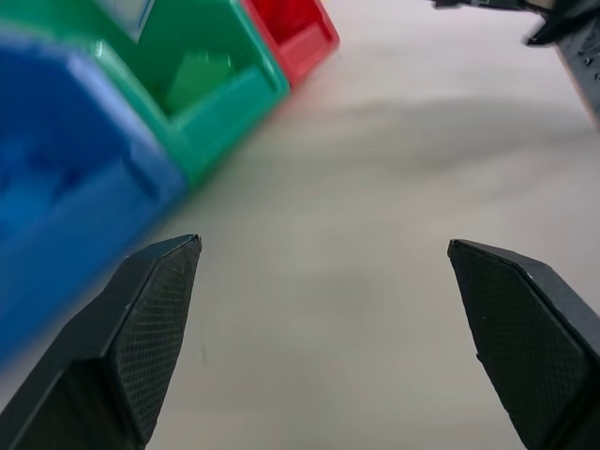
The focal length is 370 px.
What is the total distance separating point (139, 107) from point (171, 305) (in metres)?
0.121

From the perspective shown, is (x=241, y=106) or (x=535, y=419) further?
(x=241, y=106)

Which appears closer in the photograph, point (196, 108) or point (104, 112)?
point (104, 112)

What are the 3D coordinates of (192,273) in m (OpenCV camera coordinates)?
(-0.028, 0.012, 0.097)

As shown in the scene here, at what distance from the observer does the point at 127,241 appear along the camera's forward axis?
5.88 inches

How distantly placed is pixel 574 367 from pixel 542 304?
0.011 meters

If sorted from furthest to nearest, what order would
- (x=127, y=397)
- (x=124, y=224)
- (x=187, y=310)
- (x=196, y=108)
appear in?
(x=196, y=108) → (x=124, y=224) → (x=187, y=310) → (x=127, y=397)

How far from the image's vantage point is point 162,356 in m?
0.072

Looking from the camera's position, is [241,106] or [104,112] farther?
[241,106]

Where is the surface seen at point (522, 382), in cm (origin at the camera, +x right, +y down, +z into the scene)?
(4.2, 3.0, 6.9)

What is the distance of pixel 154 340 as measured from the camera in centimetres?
6.9

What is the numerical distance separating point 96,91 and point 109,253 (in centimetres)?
7.0

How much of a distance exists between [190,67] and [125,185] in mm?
122

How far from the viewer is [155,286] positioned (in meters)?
0.070

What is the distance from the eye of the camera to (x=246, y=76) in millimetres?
231

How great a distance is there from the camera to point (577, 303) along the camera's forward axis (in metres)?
0.066

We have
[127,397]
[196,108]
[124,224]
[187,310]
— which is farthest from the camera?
[196,108]

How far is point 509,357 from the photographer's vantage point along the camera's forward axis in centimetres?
7.3

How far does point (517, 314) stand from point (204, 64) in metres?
0.232

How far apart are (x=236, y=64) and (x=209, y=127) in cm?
7.2

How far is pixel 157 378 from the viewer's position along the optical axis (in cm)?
7.0

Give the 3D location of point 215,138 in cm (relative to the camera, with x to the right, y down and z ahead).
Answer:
(-4.5, -4.7, 19.7)

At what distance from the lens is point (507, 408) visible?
7.4cm
